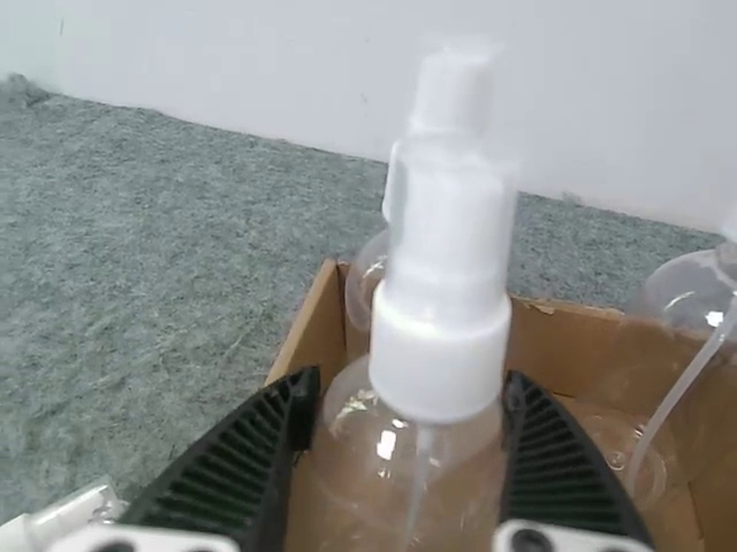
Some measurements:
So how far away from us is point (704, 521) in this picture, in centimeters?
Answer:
18.6 cm
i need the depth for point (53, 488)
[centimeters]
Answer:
19.7 cm
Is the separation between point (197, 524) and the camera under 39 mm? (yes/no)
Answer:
No
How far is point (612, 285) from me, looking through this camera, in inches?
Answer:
12.0 in
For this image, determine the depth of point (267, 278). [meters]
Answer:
0.287 m
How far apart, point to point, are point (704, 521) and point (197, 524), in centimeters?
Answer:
18.6 cm
